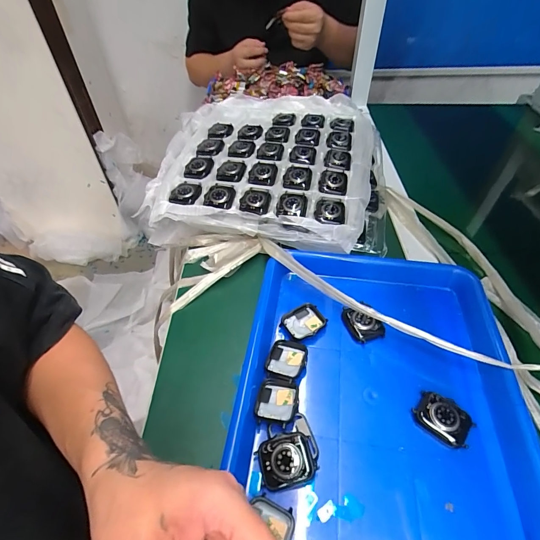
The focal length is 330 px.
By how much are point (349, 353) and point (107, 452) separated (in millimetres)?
237

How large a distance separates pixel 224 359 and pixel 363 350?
15.0 centimetres

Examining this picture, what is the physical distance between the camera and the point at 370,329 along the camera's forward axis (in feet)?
1.184

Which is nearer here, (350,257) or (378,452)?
(378,452)

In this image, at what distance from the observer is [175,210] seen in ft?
1.406

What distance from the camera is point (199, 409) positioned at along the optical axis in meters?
0.325

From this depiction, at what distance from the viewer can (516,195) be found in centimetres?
82.0

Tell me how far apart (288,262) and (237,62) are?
2.469ft

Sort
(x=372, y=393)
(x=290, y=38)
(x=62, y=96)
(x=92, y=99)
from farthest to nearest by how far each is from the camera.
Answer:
1. (x=92, y=99)
2. (x=62, y=96)
3. (x=290, y=38)
4. (x=372, y=393)

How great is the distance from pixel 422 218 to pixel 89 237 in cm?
137.6

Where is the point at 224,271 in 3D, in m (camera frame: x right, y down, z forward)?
(-0.058, 0.002, 0.421)

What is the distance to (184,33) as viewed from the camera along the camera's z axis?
3.754ft

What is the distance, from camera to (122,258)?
1.459m

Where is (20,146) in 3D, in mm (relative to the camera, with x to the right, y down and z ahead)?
(-873, -435, 1167)

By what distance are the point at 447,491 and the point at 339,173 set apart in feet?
1.212

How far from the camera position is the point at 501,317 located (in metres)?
0.388

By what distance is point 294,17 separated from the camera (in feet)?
2.593

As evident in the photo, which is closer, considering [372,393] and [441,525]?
[441,525]

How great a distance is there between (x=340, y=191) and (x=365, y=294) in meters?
0.139

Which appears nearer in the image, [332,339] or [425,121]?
[332,339]

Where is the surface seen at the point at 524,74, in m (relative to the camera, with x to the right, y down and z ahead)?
(0.991, -0.760, 1.296)

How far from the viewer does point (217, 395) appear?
13.08 inches

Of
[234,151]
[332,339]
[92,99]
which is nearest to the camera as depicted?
[332,339]
